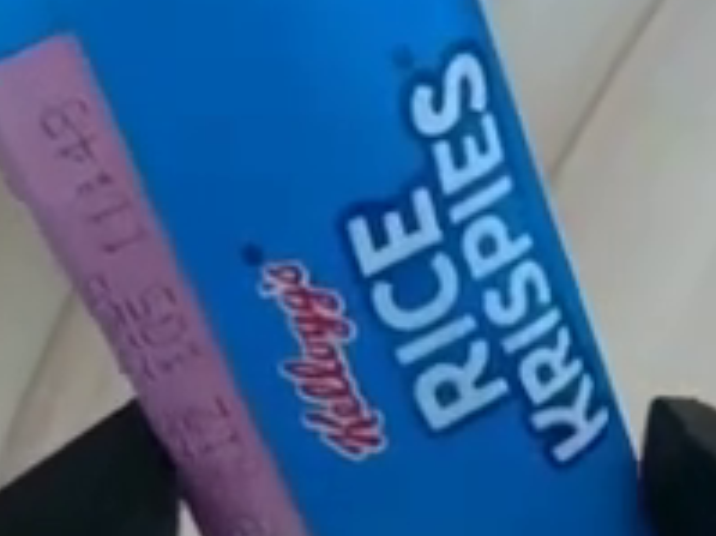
Prompt: Need depth of pixel (x=516, y=487) from the camera. Answer in m.
Response: about 0.097m

Prompt: depth from camera for pixel (x=311, y=397)
Answer in m.
Response: about 0.091m

Prompt: Checking: how far is pixel (x=512, y=401) from my camera right now (m)?
Response: about 0.094m

Prompt: Which sits closer to the camera, pixel (x=606, y=242) or pixel (x=606, y=509), in this frame?
Response: pixel (x=606, y=509)

Prompt: Guess how far pixel (x=419, y=235) is from the lens. Answer in m.
Response: about 0.087m

Prompt: What distance separates pixel (x=300, y=214) from the camera (m)?
Response: about 0.085m

